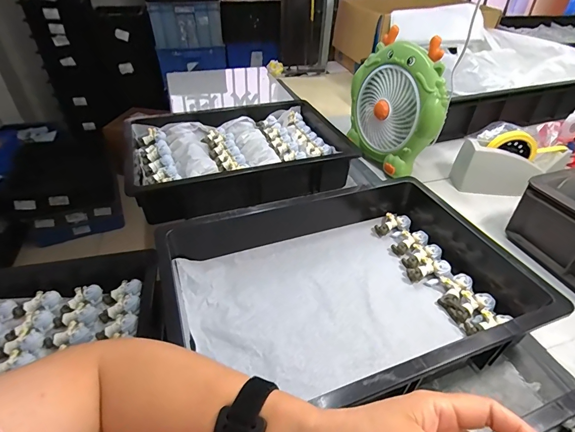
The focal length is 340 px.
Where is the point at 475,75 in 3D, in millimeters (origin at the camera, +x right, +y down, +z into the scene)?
(530, -394, 961)

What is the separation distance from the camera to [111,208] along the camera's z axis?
2.038 metres

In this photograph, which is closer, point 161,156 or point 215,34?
point 161,156

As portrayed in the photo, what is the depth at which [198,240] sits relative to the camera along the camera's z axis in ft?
1.619

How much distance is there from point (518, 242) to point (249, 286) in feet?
1.508

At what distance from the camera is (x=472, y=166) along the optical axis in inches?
26.68

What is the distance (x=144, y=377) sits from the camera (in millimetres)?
255

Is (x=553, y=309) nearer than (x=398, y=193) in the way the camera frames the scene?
Yes

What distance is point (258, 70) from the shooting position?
2593 millimetres

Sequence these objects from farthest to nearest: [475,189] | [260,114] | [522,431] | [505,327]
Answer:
[260,114] → [475,189] → [505,327] → [522,431]

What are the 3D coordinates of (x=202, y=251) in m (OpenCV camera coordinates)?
(-0.127, 0.053, 0.510)

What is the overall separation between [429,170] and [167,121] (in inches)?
25.27

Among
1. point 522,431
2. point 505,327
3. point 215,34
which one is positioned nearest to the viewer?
point 522,431

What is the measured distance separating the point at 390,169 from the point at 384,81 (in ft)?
0.609

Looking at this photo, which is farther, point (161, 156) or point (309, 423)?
point (161, 156)

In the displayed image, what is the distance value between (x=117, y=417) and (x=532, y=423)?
0.336 meters

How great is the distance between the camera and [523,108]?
887 millimetres

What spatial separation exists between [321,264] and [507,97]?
2.264ft

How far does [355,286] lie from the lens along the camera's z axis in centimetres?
50.2

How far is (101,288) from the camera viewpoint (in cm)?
58.6

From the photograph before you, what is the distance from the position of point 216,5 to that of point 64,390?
2.162 meters

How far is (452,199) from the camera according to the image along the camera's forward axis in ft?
2.194

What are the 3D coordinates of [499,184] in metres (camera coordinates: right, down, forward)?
(0.428, -0.063, 0.688)
